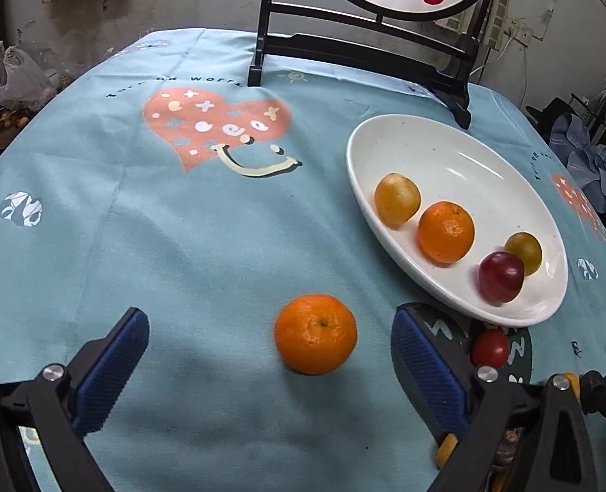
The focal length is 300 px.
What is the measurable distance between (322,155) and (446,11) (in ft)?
1.101

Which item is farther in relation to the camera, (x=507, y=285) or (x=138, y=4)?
(x=138, y=4)

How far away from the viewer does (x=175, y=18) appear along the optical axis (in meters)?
0.771

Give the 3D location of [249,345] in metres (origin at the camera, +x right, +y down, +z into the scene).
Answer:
(-0.029, 0.057, 0.165)

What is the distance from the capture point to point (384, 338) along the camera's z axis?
0.602 ft

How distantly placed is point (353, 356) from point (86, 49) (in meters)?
1.329

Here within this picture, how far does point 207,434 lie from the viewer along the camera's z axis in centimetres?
13.0

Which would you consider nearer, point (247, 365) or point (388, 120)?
point (247, 365)

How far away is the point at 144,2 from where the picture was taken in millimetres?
698

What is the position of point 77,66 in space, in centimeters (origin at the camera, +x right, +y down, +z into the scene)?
(-85.9, -69.0, 77.8)

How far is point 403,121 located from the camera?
1.022ft

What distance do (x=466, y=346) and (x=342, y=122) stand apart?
0.263m

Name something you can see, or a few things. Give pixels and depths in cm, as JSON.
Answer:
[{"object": "white oval dish", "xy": [457, 142], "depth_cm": 32.4}, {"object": "loose mandarin", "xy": [315, 335], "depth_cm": 14.7}, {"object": "light-blue printed cloth", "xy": [171, 256], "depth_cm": 18.4}]

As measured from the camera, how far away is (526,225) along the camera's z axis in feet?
0.919

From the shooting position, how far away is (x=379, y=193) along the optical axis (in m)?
0.221

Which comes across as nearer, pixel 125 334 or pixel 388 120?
pixel 125 334

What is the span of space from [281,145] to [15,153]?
28.2 centimetres

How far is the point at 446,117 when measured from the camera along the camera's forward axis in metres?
0.432
